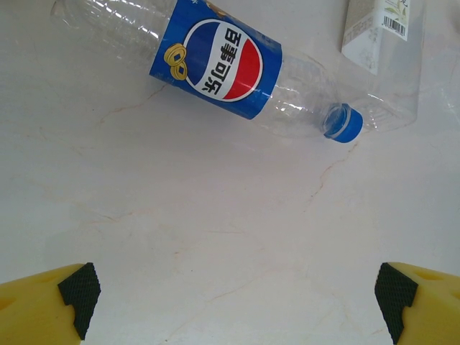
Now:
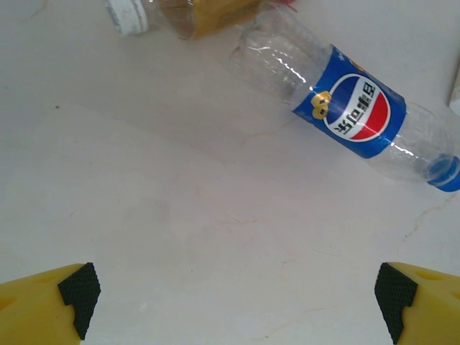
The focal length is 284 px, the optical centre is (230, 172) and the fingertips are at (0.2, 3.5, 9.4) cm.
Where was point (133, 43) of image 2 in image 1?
out of view
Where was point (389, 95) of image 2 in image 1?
[260, 42]
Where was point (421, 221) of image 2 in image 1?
[326, 177]
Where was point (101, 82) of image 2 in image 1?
out of view
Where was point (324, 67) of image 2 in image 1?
[170, 13]
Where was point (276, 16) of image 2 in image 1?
out of view
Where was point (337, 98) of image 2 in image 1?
[195, 52]
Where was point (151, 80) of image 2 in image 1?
out of view
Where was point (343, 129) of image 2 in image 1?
[212, 89]
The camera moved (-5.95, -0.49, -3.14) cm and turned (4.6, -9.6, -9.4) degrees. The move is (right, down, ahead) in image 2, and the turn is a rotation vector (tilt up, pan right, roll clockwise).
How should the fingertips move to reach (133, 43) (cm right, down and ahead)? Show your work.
In image 1: out of view, so can't triangulate
Depth by eye ~ 22.0 cm
Right of the camera = (x - centre x) * depth / focal length = (133 - 230) * 22.0 / 284 = -7.5 cm
Down from the camera = (y - centre y) * depth / focal length = (43 - 172) * 22.0 / 284 = -10.0 cm
From the fingertips = (right, down, depth) - fingertips = (-7.5, -10.0, 22.0) - (0.2, 3.5, 9.4) = (-7.7, -13.5, 12.6) cm
Is that point where the fingertips would close? no
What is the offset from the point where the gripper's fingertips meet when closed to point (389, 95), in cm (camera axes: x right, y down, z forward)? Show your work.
In image 1: (260, 42)
Lens distortion: small
Corrected for the turn = (260, 42) rotated by (-4.6, 9.6, 9.4) degrees = (327, 75)
Shift in x = 327 - 389 = -62 px
Pixels from centre = 327 - 230 = 97 px
Depth = (focal length * move right - pixels from centre * move ahead) / shift = (284 * (-5.95) - 97 * (-3.14)) / (-62) = (-1689.8 - (-304.58)) / (-62) = -1385.22 / (-62) = 22.3 cm
Right of the camera = (x - centre x) * depth / focal length = (389 - 230) * 22.3 / 284 = 12.5 cm
Down from the camera = (y - centre y) * depth / focal length = (95 - 172) * 22.3 / 284 = -6.0 cm
From the fingertips = (right, down, depth) - fingertips = (12.5, -6.0, 22.3) - (0.2, 3.5, 9.4) = (12.3, -9.5, 12.9) cm
Is that point where the fingertips would close? no
